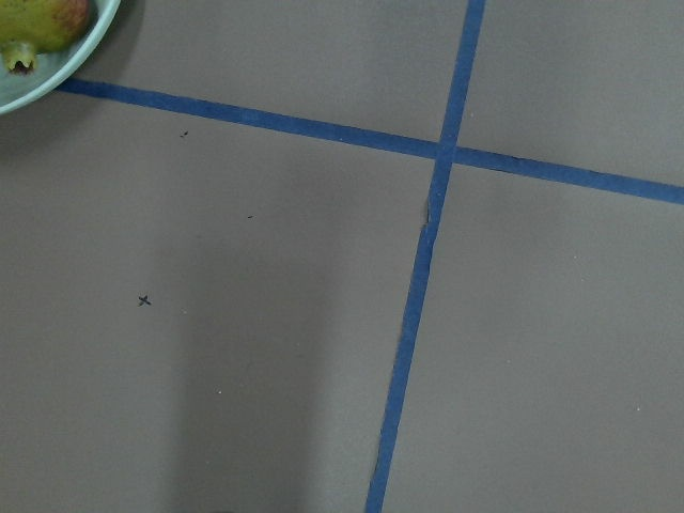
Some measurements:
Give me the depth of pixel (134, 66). 30.4 cm
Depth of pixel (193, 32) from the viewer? 30.1 cm
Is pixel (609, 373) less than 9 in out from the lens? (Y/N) N
